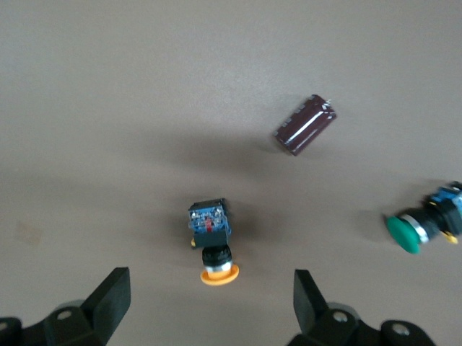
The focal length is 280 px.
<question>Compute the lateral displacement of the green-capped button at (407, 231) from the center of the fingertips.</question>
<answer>I'd say 17.2 centimetres right.</answer>
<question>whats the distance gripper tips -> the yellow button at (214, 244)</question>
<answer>10.0 centimetres from the fingertips.</answer>
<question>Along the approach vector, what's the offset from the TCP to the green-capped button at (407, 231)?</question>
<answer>Still 8.9 centimetres.</answer>
